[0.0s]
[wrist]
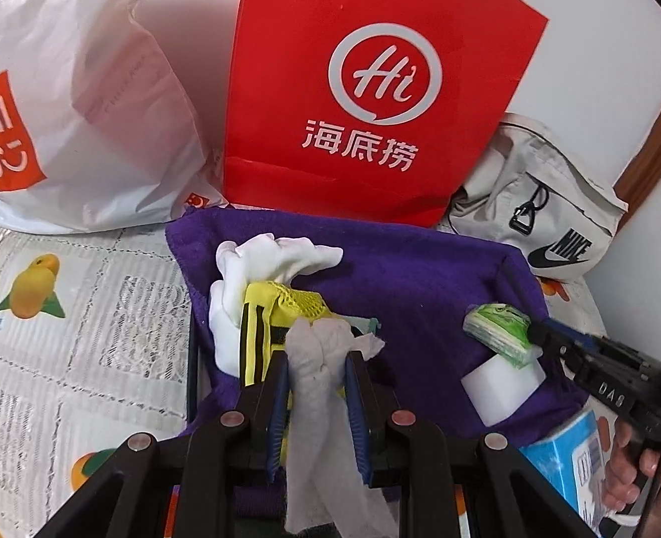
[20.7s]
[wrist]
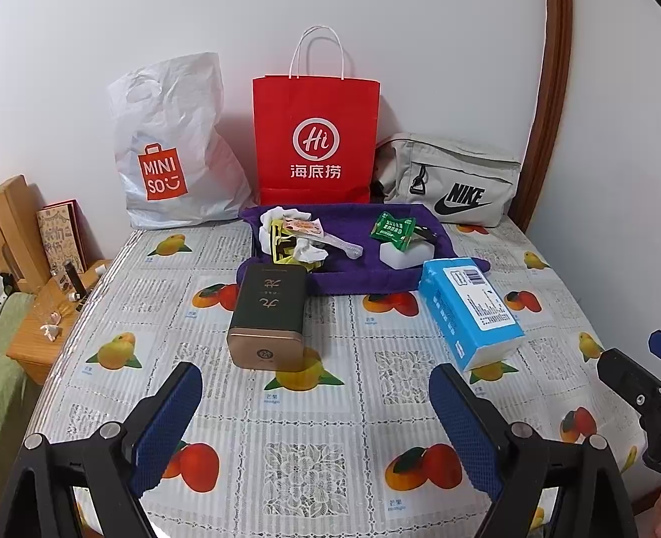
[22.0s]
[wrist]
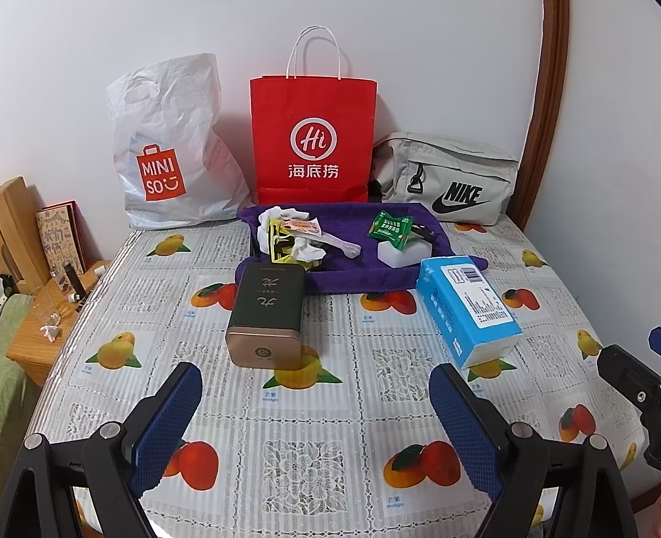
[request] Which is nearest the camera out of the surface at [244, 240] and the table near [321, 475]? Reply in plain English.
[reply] The table near [321, 475], it seems.
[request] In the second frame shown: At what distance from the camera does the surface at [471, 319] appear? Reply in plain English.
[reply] Close to 34.4 centimeters.
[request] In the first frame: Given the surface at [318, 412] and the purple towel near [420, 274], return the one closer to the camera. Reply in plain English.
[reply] I'd say the surface at [318, 412].
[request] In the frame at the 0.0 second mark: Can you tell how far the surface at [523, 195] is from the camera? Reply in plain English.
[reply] Roughly 29.2 centimeters from the viewpoint.
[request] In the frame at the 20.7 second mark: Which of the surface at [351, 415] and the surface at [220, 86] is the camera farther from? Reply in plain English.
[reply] The surface at [220, 86] is further.
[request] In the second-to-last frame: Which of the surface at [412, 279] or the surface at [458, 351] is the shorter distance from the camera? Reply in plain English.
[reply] The surface at [458, 351] is in front.
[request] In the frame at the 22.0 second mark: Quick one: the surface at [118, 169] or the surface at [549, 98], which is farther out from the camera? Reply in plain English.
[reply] Probably the surface at [549, 98].
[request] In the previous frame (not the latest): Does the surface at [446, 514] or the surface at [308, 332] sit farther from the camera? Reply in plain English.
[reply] The farther one is the surface at [308, 332].
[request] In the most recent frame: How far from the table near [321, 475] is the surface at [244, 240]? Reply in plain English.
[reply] Looks like 40.9 centimeters.
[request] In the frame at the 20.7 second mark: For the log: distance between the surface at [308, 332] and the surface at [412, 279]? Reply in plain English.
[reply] Close to 17.6 centimeters.
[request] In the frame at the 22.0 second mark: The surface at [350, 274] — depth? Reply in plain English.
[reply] Roughly 42.5 centimeters from the viewpoint.
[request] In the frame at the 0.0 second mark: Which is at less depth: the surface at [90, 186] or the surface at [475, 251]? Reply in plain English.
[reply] Looks like the surface at [90, 186].
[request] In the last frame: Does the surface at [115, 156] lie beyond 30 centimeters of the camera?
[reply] Yes.
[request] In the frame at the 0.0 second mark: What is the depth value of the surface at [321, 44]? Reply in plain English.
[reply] The surface at [321, 44] sits about 17.2 centimeters away.
